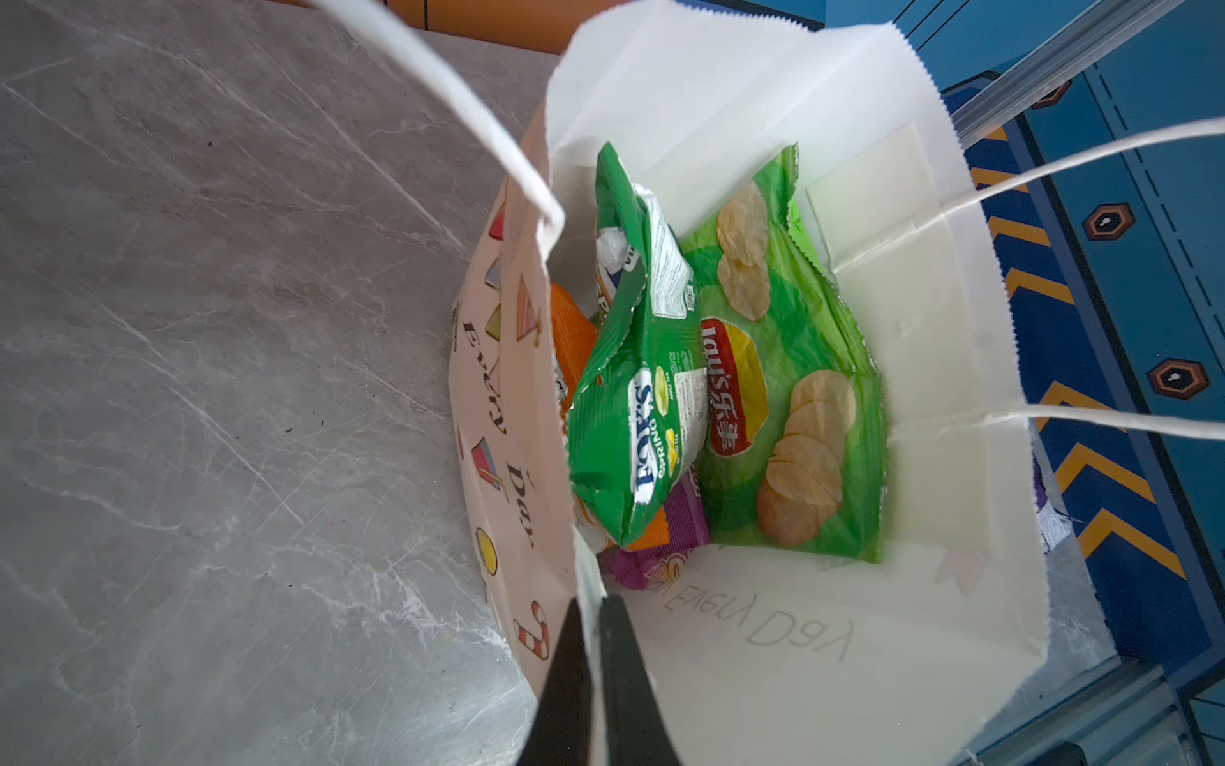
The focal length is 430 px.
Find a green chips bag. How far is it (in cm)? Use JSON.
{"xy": [635, 419], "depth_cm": 15.2}
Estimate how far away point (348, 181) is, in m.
0.353
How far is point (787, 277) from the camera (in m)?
0.207
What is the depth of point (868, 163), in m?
0.184
